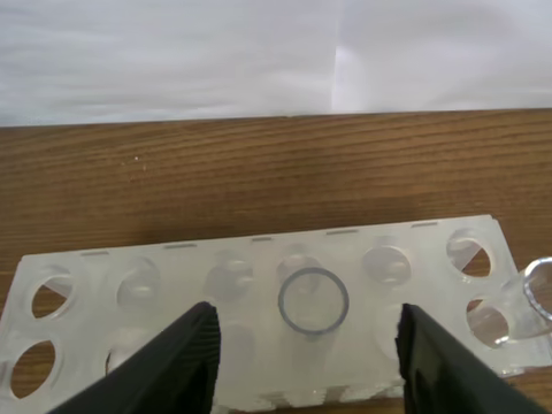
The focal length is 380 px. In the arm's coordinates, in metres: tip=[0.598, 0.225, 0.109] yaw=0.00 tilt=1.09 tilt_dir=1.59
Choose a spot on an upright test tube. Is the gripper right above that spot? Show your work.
Upright test tube: at (314, 301)
Going straight down, the gripper lands at: (309, 354)
Gap right in the picture: about 0.001 m
Gap up in the picture: about 0.018 m
Picture right, in the arm's axes = (cos(yaw), sin(yaw)) = (cos(0.00), sin(0.00)) = (1.000, 0.000)
Picture up, in the arm's axes = (-sin(yaw), cos(yaw)) = (0.000, 1.000)
Move = gap right * picture right + gap up * picture up = 0.001 * (1.000, 0.000) + 0.018 * (0.000, 1.000) = (0.001, 0.018) m
New position = tip + move = (0.598, 0.225) + (0.001, 0.018) = (0.599, 0.243) m
Distance to move = sqrt(0.001^2 + 0.018^2) = 0.018 m
Lined up (within 0.02 m)? 0.018 < 0.02, so yes
